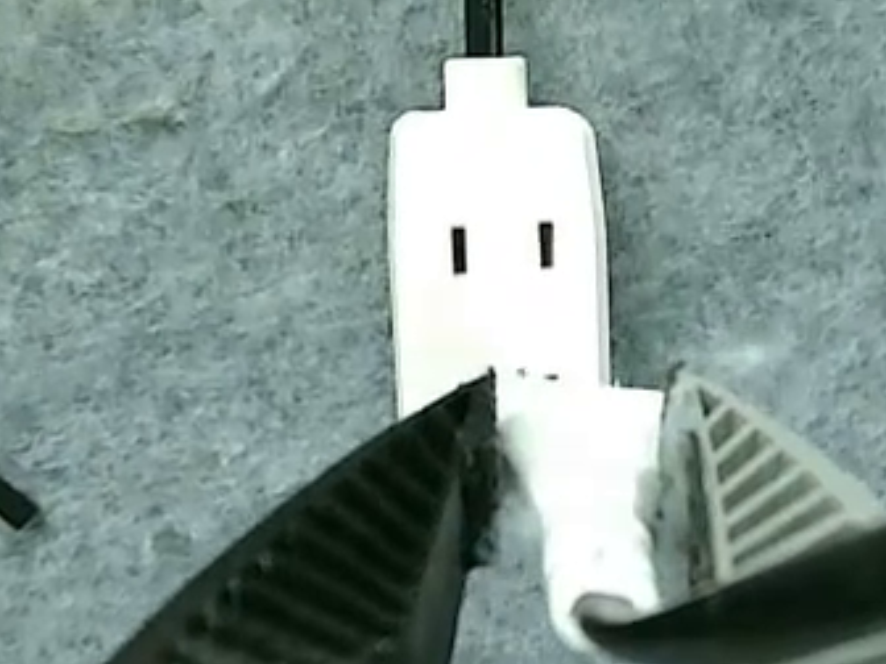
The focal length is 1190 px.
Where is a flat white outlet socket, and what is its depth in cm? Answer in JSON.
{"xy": [499, 246], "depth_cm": 16.4}
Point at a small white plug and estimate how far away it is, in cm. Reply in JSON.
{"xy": [584, 520], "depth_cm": 11.8}
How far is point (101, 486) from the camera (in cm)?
18.0
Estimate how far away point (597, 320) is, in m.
0.17
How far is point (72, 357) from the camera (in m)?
0.18
